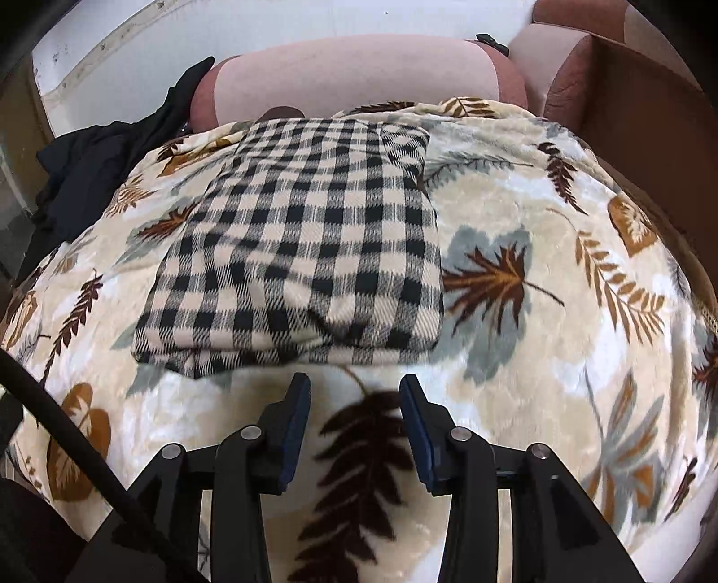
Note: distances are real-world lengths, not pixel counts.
[INFO] Euclidean distance the spot at x=456, y=347 to the spot at x=357, y=307: 7.8 centimeters
[INFO] distance from camera to the spot at x=280, y=411: 8.9 centimeters
[INFO] the spot at x=146, y=187 depth (from camera): 38.8 centimeters
